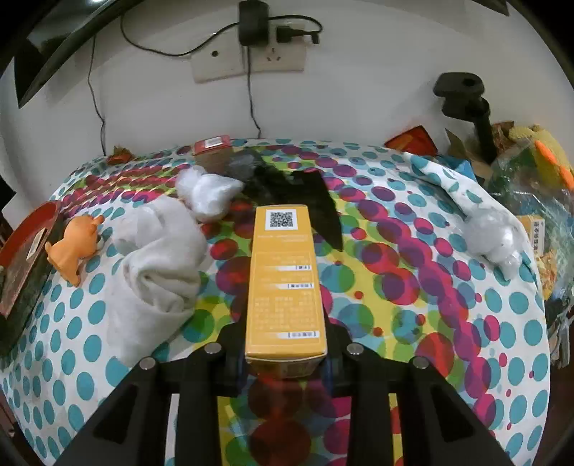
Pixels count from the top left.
**what is distance of the surface at (444, 263) to the camera
Roughly is fine.**
around 152 mm

**please estimate depth for the surface at (218, 397)
Roughly is fine.**
around 101 mm

**Out of the surface at (248, 170) and the surface at (324, 350), which is closer in?**
the surface at (324, 350)

**How far does the surface at (131, 232) lie from the point of view of this shot? Roughly is fine.**
around 131 mm

